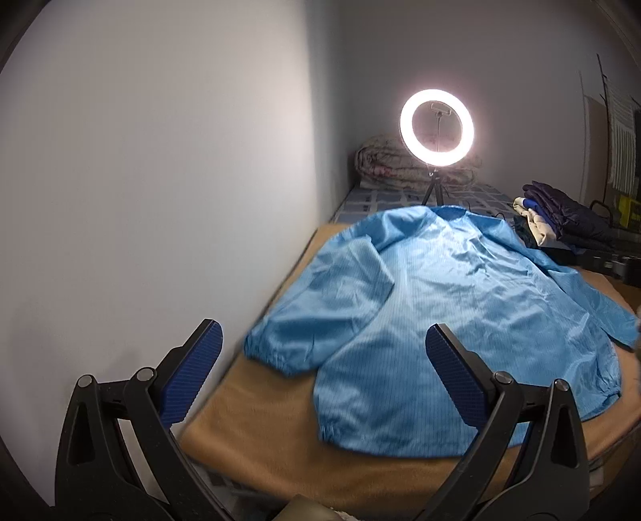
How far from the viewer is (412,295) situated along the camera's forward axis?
0.472 metres

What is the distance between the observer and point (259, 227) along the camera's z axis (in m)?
0.479

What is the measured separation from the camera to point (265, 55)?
406mm

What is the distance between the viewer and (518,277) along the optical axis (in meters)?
0.480

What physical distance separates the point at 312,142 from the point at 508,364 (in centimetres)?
79.5

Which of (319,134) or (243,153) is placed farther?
(319,134)

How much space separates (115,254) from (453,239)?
0.777 metres

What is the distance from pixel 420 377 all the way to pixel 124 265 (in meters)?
0.394

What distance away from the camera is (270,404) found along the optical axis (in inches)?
11.54

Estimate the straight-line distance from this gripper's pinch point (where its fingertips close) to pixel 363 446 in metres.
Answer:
0.218

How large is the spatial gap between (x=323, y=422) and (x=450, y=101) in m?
0.950

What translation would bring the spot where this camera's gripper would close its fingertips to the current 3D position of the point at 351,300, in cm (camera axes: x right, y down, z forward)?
(6.2, 5.6, 35.1)

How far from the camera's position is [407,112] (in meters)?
0.711

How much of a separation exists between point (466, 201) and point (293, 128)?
100.5 cm

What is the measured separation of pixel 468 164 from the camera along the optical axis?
1197 millimetres

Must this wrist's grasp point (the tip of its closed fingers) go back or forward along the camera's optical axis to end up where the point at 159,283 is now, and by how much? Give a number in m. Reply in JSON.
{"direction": "forward", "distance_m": 0.114}

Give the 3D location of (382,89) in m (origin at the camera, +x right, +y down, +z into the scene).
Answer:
(0.452, -1.203, 1.468)

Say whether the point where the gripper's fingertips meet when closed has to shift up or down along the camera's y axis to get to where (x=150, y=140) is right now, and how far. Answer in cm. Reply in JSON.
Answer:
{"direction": "up", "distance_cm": 16.2}

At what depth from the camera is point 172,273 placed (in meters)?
0.265

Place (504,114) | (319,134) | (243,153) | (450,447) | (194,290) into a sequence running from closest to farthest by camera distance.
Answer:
(450,447)
(194,290)
(243,153)
(319,134)
(504,114)

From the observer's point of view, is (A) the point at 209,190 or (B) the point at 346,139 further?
(B) the point at 346,139

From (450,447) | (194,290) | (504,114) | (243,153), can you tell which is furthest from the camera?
(504,114)

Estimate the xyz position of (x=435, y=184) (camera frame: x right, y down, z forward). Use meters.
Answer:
(0.412, -0.251, 0.795)

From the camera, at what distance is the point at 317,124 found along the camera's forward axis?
2.620ft

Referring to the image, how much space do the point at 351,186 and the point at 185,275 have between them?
1.301 meters

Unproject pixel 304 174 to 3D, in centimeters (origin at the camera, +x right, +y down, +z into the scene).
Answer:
(-4.8, -23.4, 70.2)

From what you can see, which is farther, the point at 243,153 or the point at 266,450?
the point at 243,153
